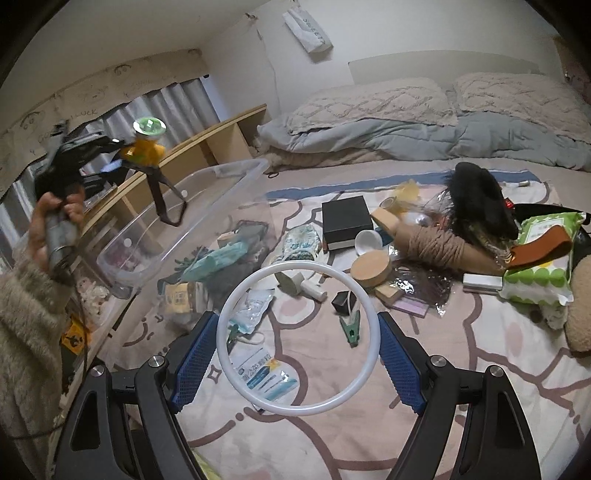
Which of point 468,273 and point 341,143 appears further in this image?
point 341,143

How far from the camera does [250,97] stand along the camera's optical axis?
1.169 meters

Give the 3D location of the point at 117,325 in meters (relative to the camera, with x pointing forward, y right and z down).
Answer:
(0.527, -0.568, 0.227)

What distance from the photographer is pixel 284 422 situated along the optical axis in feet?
0.734

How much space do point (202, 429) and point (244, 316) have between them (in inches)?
8.15

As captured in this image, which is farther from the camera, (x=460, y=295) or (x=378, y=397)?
(x=460, y=295)

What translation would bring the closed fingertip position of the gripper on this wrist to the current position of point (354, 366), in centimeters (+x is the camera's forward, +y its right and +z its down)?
(12.8, 7.1, 10.6)

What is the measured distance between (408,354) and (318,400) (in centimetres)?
21.4

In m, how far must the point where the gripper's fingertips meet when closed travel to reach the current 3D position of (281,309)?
0.265

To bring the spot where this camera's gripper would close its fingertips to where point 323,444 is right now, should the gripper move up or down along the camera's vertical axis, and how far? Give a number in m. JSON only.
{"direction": "down", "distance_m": 0.173}

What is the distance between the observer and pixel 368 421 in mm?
194

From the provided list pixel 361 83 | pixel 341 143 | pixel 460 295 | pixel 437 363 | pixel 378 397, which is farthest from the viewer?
pixel 361 83

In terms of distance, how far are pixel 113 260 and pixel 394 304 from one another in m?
0.543

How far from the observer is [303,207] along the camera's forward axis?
0.622m

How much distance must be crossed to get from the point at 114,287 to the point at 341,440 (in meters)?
0.414

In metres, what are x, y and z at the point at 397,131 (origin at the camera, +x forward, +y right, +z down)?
(0.653, 0.344, -0.423)

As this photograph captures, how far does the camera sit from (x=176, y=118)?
973mm

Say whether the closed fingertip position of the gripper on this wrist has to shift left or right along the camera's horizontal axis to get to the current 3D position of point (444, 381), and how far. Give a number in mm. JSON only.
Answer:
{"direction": "right", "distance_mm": 49}

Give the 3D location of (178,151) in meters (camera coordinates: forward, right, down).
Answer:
(0.733, -0.460, -0.398)

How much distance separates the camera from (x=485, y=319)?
21.7 centimetres

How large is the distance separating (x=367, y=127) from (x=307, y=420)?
83.0 centimetres

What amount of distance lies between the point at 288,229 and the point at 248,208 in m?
0.161

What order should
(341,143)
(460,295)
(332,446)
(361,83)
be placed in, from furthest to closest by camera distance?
(361,83), (341,143), (460,295), (332,446)

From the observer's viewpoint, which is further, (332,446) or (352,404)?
(352,404)

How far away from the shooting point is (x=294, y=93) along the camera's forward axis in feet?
3.549

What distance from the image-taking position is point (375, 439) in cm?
17.2

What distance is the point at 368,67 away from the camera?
83.8cm
